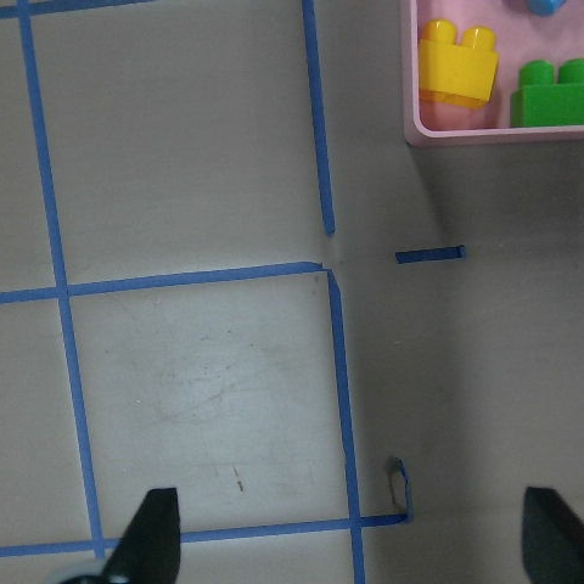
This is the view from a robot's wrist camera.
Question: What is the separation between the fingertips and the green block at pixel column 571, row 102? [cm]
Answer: roughly 40.4 cm

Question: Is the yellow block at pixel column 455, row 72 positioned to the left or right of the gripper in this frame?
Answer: Hmm, right.

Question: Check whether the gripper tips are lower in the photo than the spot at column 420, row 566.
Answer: No.

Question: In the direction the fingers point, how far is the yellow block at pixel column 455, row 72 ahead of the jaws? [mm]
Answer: About 312 mm along the axis.

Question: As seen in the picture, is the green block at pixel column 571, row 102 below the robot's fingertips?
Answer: No.

